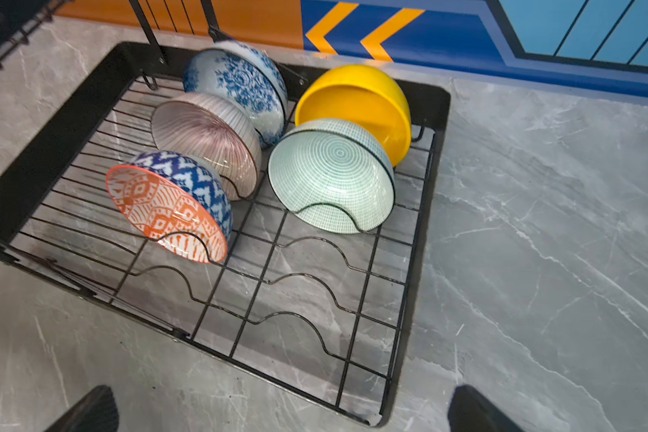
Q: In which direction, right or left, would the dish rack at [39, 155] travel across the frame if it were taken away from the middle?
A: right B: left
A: B: left
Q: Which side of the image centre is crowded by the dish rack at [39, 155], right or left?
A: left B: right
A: A: left
